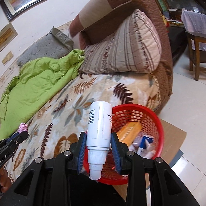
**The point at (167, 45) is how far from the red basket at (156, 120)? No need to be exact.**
Roughly 49 centimetres.

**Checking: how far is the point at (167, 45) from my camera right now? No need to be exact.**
Roughly 40 centimetres.

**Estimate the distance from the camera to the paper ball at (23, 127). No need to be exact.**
Roughly 16 centimetres.

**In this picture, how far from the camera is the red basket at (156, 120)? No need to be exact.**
Roughly 19 centimetres.

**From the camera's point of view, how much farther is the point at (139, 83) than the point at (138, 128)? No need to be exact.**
Roughly 9 centimetres.

